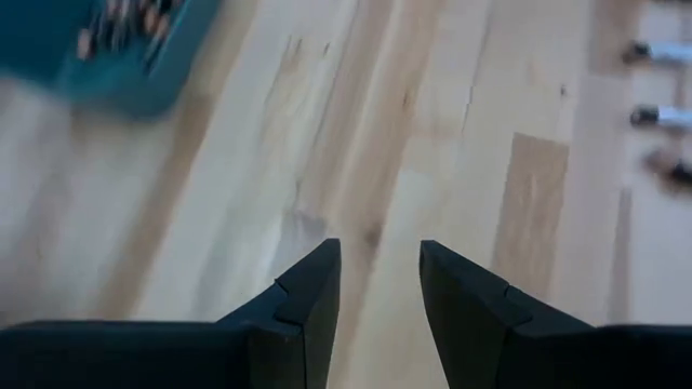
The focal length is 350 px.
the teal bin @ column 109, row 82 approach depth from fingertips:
159 mm
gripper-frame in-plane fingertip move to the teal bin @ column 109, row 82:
179 mm left, 49 mm up
